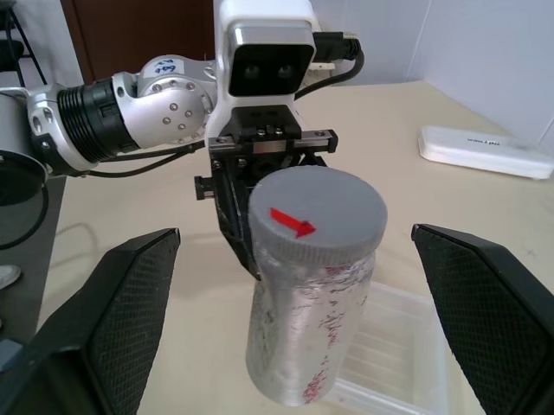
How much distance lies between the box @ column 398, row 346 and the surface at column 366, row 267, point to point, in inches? 8.7in
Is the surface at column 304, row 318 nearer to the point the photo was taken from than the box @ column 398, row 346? Yes
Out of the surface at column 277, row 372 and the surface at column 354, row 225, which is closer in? The surface at column 354, row 225
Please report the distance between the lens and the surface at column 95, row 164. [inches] 10.7in
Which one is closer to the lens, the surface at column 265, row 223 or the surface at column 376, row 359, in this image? The surface at column 265, row 223
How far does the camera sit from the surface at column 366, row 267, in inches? 4.7in
